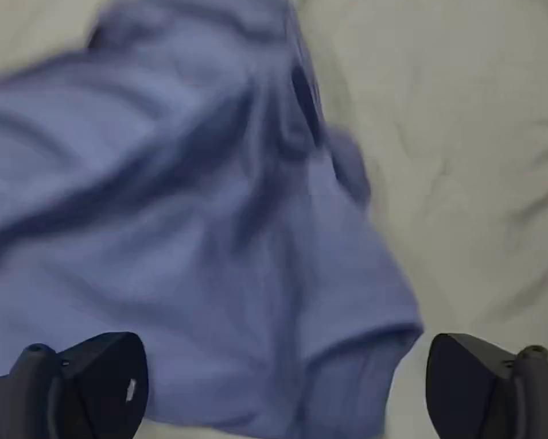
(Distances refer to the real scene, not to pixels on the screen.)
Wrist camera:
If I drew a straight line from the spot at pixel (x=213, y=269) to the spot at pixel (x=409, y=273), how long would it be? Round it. Approx. 10cm
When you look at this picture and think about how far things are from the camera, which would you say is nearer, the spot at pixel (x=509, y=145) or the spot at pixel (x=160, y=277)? The spot at pixel (x=160, y=277)
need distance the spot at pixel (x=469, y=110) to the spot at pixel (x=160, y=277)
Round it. Approx. 23cm
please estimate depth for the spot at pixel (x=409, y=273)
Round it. Approx. 16cm
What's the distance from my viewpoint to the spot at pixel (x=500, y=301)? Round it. Approx. 15cm
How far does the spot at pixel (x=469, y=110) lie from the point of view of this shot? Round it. Approx. 20cm
